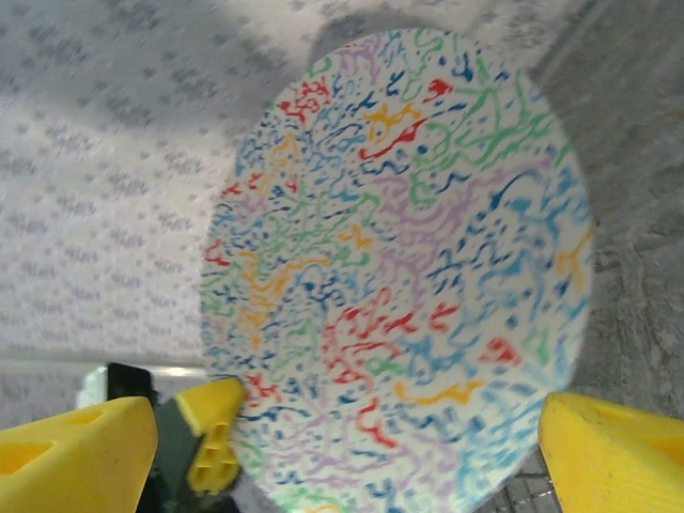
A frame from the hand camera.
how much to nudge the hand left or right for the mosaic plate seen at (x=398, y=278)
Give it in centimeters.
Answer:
Centering the tool tip on the mosaic plate seen at (x=398, y=278) calls for a sideways translation of 2.4 centimeters right.
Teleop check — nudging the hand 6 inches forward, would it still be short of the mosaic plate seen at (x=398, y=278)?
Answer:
nope
